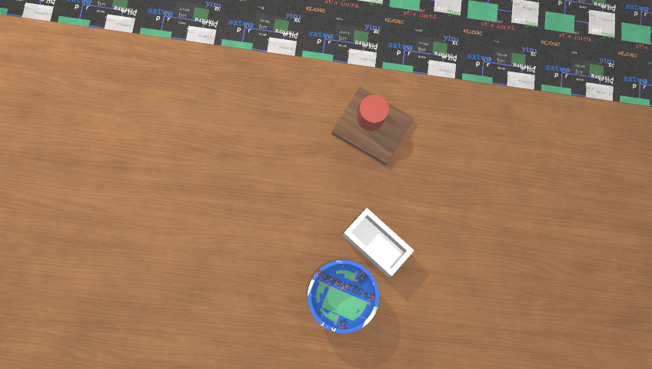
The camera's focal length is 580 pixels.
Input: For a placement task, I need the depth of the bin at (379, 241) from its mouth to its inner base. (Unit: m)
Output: About 0.022 m
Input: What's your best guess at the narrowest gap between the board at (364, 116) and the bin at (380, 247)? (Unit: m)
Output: About 0.068 m
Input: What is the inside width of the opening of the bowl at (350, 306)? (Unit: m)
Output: About 0.078 m
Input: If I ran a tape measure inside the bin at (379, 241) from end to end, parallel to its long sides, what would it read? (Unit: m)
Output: About 0.067 m
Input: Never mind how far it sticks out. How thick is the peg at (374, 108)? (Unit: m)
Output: About 0.037 m
